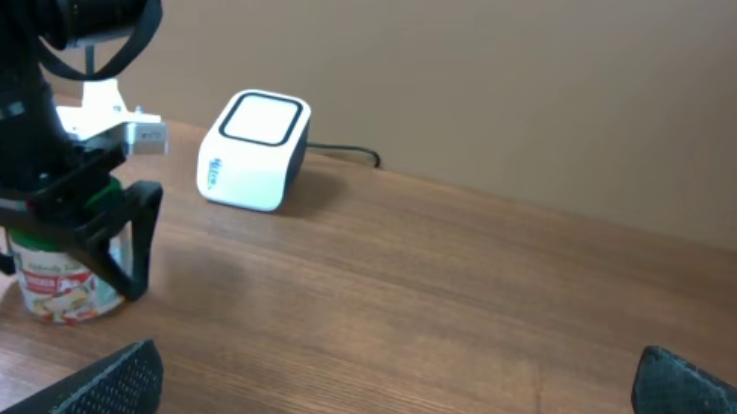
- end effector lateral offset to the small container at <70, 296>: 209 millimeters to the left
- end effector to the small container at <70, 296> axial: 180 millimeters
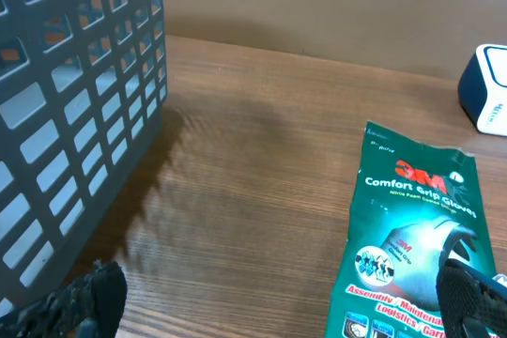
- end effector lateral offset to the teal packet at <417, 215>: 123 millimeters to the right
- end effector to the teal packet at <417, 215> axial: 162 millimeters
